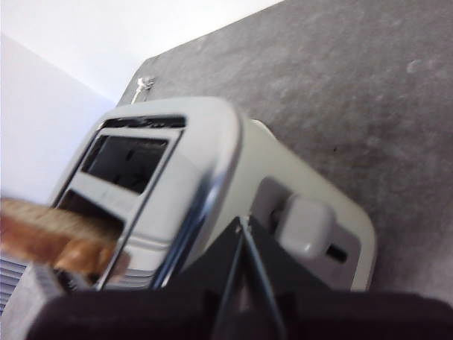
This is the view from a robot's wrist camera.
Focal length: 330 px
jaw tips to the button seen at 306,227 forward along the tool axis (cm) ... 3.7
gap fingertips the toaster seen at 187,168 (cm) ... 5.9
the button seen at 306,227 horizontal side vs hand ... right
